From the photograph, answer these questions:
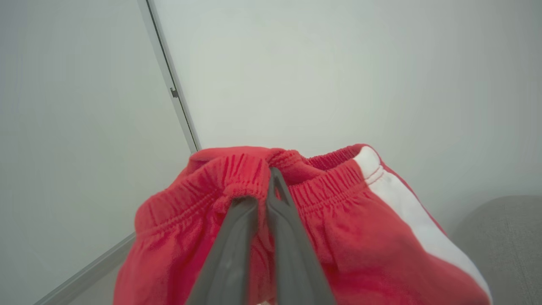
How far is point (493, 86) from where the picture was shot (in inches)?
13.01

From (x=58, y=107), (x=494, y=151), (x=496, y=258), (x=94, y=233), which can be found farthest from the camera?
(x=94, y=233)

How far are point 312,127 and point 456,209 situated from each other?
1.306 feet

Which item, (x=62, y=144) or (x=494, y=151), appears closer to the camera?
(x=494, y=151)

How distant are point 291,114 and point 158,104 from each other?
0.490m

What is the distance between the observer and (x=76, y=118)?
50.9 centimetres

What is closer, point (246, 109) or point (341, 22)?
point (341, 22)

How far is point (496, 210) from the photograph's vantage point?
41.2 cm

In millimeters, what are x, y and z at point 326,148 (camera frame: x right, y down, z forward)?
(157, -52, 583)

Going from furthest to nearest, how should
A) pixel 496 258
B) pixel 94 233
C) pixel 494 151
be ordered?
pixel 94 233, pixel 494 151, pixel 496 258

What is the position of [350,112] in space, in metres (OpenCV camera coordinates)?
(0.194, -0.134, 0.500)

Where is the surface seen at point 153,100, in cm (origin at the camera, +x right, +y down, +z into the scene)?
(-41.7, -23.4, 71.5)

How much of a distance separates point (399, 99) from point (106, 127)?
2.604 feet

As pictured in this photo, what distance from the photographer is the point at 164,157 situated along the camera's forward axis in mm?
790

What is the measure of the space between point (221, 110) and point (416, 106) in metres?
0.610

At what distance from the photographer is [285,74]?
55.3 cm

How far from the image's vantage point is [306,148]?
630 mm

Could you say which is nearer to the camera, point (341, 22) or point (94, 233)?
point (341, 22)

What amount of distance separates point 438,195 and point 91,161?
0.941 m

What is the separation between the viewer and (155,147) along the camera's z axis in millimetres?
753

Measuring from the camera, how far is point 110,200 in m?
0.656

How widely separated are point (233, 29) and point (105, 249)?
810 millimetres

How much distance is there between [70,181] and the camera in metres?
0.524
